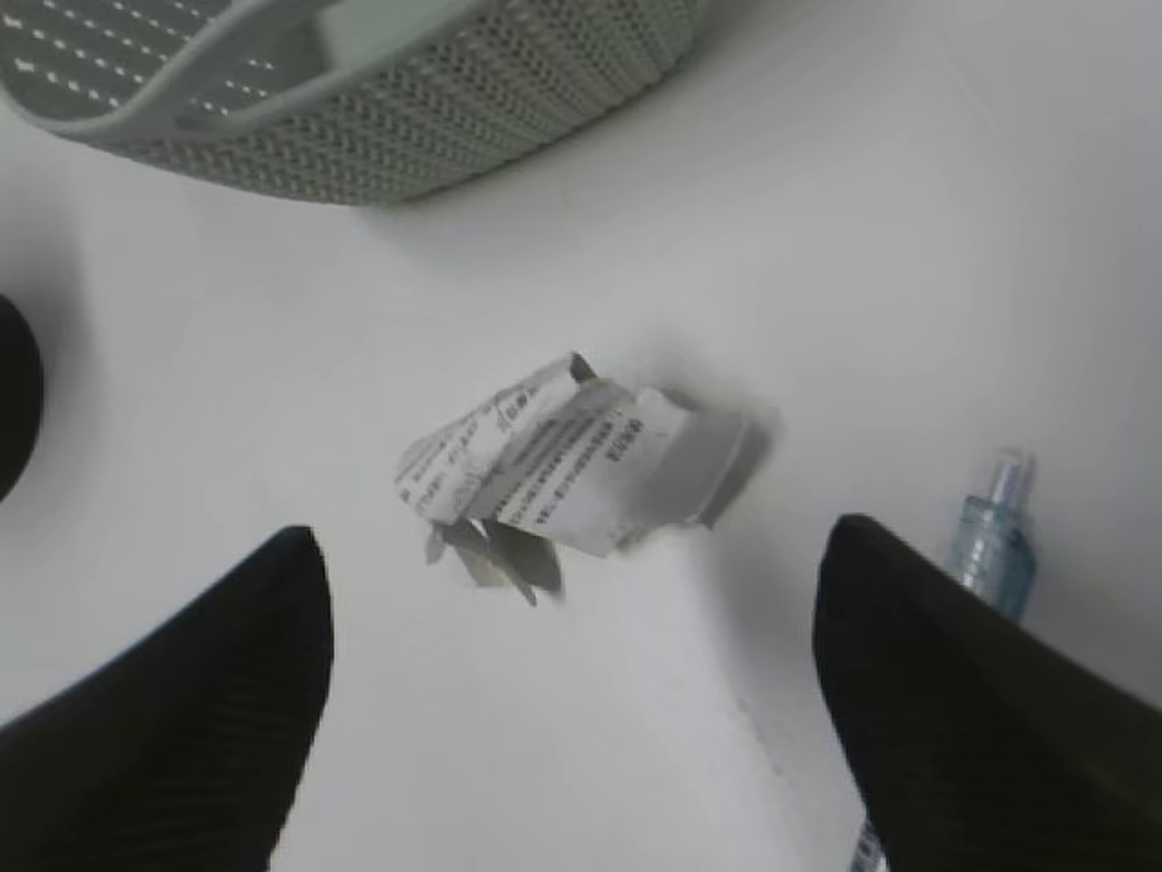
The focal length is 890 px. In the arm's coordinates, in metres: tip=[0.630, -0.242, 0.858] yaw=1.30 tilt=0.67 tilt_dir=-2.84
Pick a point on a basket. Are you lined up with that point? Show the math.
Basket: at (324, 100)
Going straight down, the gripper lands at: (713, 560)
Error right in the image ≈ -0.052 m
Error up in the image ≈ 0.084 m
Image right, in the arm's axes = (cos(yaw), sin(yaw)) = (cos(1.30), sin(1.30)) = (0.267, 0.964)
Image up, in the arm's axes = (-sin(yaw), cos(yaw)) = (-0.964, 0.267)
Move = error right × image right + error up × image up = -0.052 × (0.267, 0.964) + 0.084 × (-0.964, 0.267) = (-0.095, -0.028) m
New position = tip + move = (0.630, -0.242) + (-0.095, -0.028) = (0.535, -0.270) m
Distance to move = √((-0.095)² + (-0.028)²) = 0.099 m
Lined up (within 0.02 m)? 0.099 ≥ 0.02, so no
